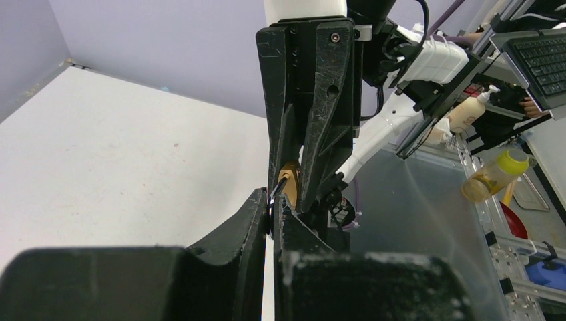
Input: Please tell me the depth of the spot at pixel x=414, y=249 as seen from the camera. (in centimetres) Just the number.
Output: 68.2
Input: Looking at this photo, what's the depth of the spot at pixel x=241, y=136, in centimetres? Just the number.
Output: 78.8
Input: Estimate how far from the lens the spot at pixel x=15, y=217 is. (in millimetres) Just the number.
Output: 538
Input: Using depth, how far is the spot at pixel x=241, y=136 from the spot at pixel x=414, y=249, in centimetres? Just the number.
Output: 52.0
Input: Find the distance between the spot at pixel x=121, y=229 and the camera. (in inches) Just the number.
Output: 22.2
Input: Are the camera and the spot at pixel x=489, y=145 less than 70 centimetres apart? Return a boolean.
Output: False
